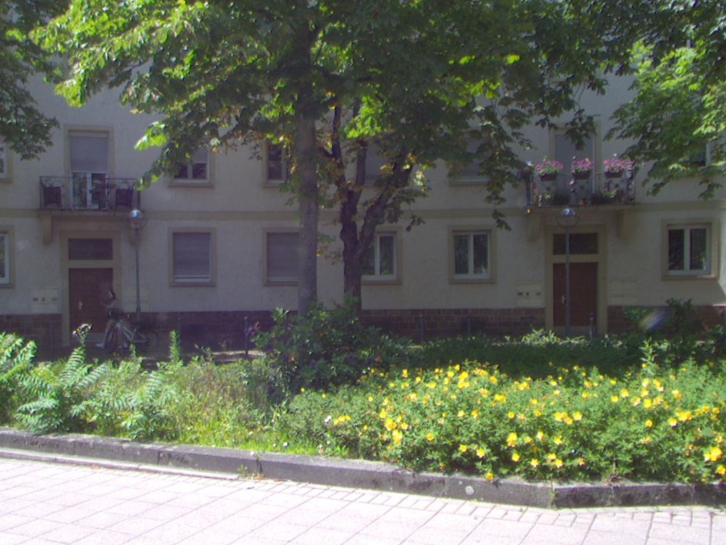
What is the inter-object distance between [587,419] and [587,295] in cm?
2077

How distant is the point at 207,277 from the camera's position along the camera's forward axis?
934 inches

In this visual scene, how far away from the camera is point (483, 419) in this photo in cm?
552

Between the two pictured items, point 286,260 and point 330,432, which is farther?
point 286,260

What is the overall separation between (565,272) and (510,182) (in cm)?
470

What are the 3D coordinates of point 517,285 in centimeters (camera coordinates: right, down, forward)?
(475, 43, 2511)

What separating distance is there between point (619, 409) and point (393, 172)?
1540 centimetres

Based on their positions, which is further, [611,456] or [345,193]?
[345,193]

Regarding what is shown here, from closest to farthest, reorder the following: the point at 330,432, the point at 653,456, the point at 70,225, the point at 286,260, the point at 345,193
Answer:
the point at 653,456 < the point at 330,432 < the point at 345,193 < the point at 70,225 < the point at 286,260

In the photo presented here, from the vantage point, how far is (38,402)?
7383mm

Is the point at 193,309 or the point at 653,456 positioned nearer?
the point at 653,456

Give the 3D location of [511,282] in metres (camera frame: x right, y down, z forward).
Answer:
(4.59, 0.36, 25.12)

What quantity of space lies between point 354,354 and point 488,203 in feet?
46.6

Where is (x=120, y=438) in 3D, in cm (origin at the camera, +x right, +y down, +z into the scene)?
(-227, 149, 675)

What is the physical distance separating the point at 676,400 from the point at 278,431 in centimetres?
324

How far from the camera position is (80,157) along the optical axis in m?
22.5

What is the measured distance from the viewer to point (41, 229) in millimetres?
21765

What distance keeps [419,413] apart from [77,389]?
12.2 feet

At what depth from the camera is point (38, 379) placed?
8657 millimetres

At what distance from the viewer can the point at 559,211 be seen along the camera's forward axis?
24212 mm

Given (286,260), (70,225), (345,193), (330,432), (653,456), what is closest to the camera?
(653,456)

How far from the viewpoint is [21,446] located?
6.91m

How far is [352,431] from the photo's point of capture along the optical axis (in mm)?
6008
